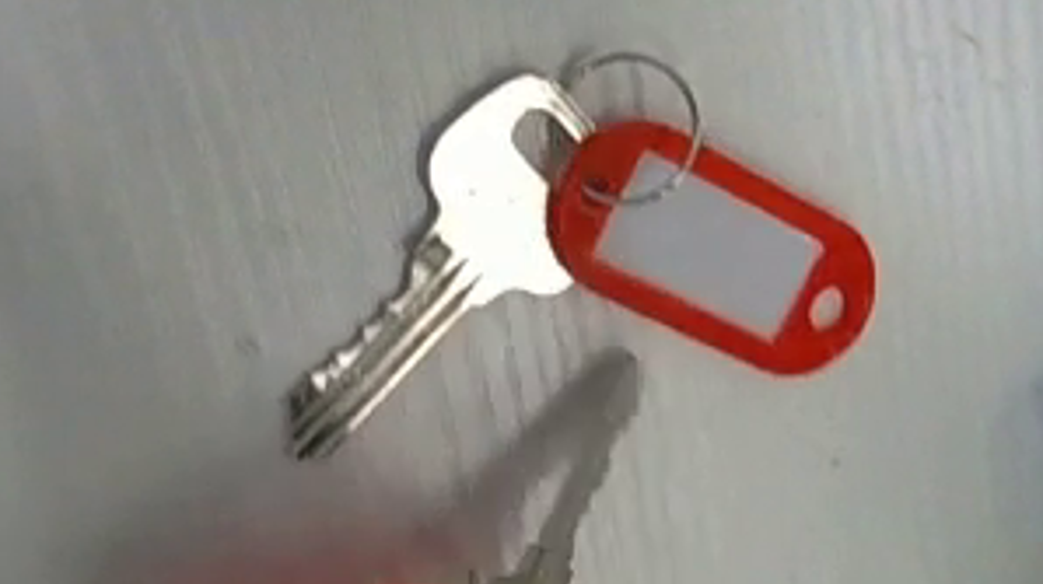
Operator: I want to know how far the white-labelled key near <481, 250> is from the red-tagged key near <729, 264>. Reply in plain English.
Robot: Approximately 1.3 in.
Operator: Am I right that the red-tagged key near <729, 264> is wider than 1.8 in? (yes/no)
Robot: no
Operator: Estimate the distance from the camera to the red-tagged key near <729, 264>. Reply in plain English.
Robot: Roughly 6.9 in from the viewpoint.
